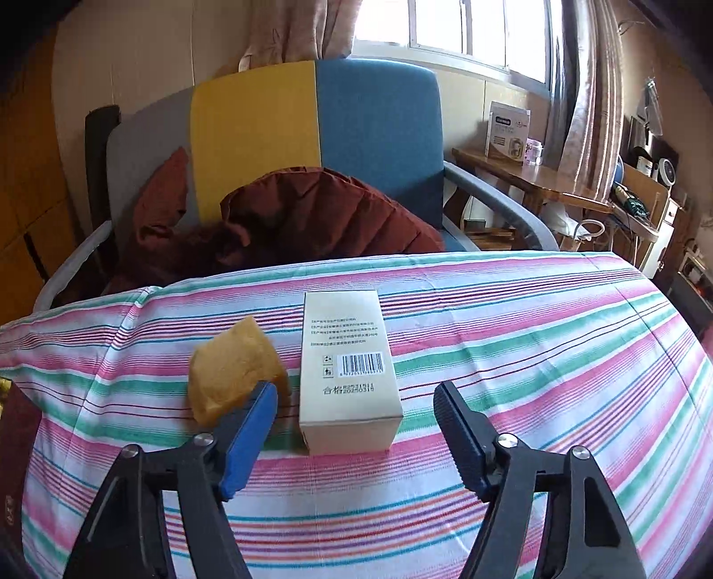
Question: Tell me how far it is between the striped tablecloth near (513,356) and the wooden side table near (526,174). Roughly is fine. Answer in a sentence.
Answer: It comes to 81 centimetres.

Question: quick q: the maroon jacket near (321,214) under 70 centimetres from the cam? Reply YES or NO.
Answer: YES.

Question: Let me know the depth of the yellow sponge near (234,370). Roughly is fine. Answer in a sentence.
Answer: It's 16 centimetres away.

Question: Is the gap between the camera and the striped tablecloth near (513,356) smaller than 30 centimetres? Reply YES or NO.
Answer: YES.

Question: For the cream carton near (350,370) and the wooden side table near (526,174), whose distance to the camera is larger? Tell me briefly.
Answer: Farther: the wooden side table

